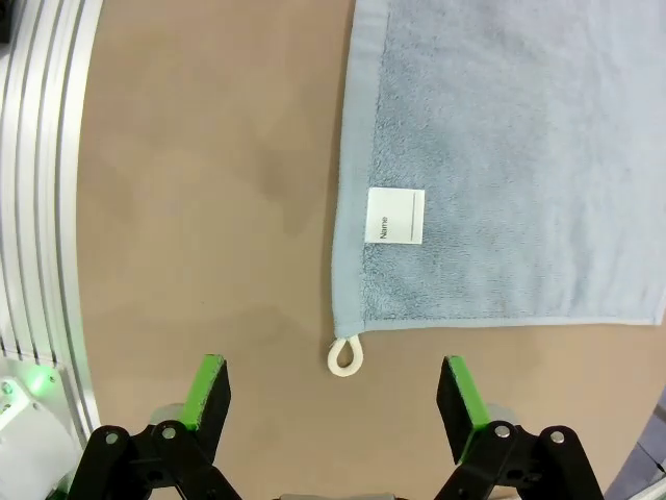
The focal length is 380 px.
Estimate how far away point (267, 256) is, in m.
0.209
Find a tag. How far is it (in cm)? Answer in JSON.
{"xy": [393, 221], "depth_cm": 21.3}
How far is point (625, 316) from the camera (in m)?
0.263
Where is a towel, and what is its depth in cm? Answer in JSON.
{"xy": [514, 114], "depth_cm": 20.6}
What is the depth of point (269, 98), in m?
0.187
